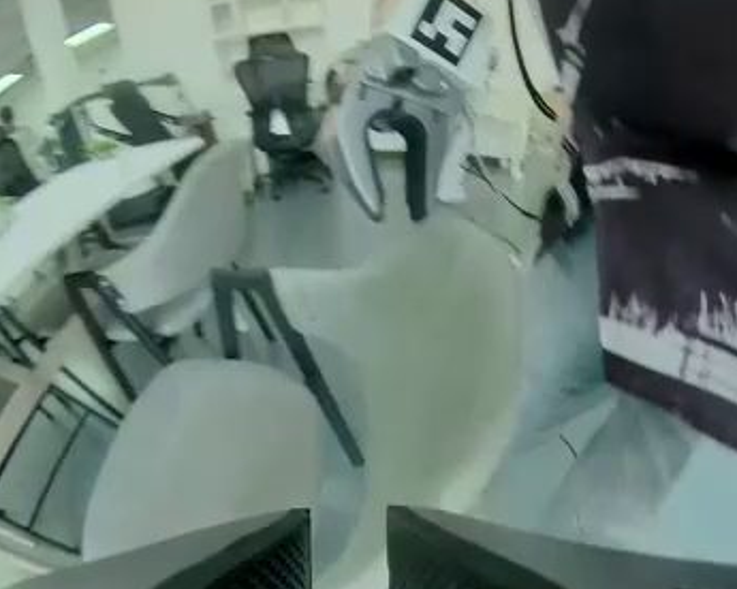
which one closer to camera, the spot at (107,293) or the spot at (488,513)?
the spot at (107,293)
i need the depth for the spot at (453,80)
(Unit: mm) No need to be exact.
approx. 252 millimetres
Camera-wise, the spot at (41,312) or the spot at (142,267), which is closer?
the spot at (142,267)
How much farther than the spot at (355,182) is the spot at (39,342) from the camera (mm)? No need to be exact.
approx. 402 millimetres
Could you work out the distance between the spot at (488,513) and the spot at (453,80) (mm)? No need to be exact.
approx. 1007 millimetres
